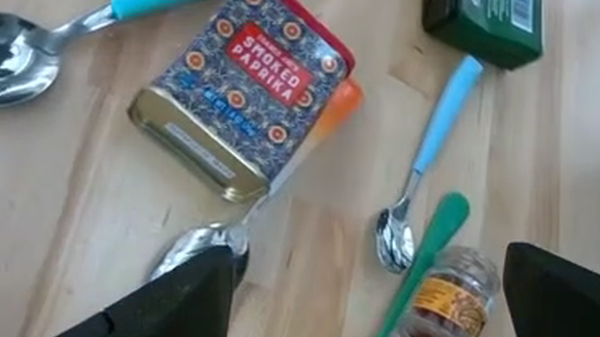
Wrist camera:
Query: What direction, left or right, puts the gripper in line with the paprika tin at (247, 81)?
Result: left
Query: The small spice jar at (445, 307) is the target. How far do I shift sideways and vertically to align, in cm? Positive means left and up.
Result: (-5.0, -9.7)
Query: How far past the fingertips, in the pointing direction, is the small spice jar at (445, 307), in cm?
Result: 12.8
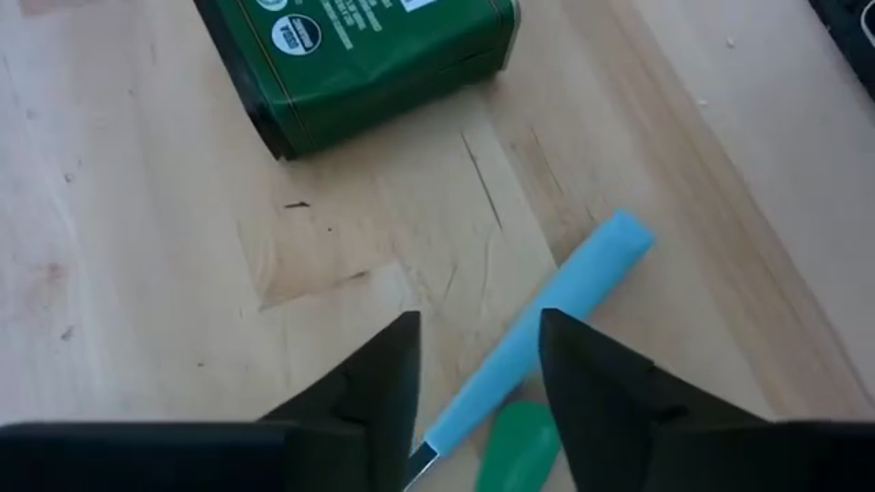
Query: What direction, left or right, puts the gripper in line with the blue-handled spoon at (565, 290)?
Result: right
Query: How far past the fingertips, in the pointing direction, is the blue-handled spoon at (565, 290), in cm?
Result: 2.5
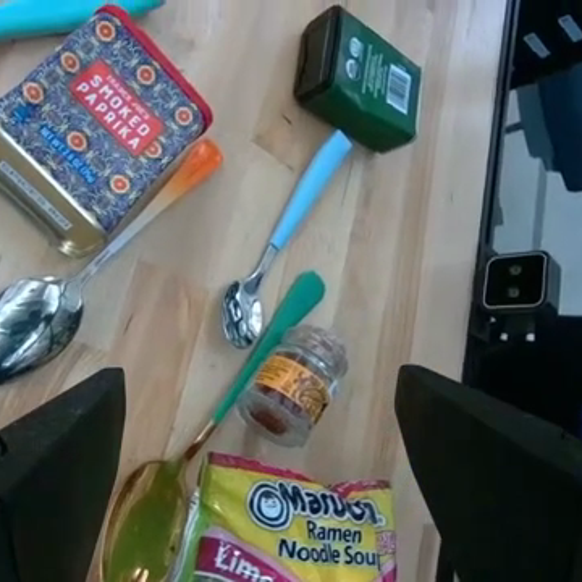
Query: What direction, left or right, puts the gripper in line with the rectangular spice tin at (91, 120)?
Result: left
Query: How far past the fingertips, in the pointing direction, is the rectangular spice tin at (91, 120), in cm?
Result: 11.6
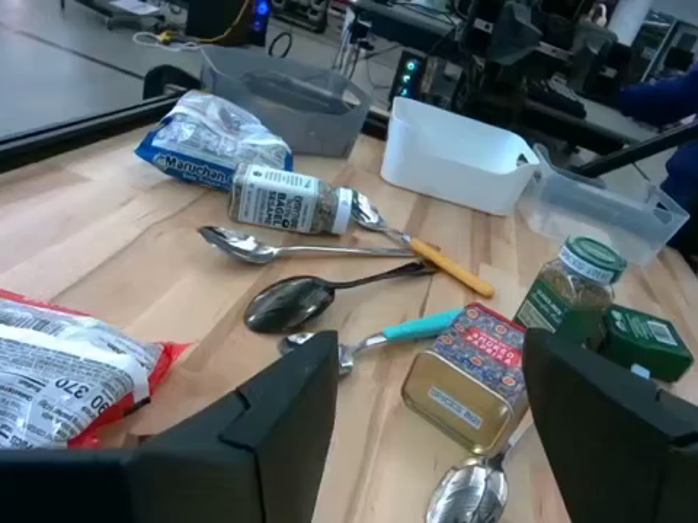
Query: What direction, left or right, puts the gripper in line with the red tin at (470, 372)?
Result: right
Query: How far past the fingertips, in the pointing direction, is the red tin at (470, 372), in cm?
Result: 14.2
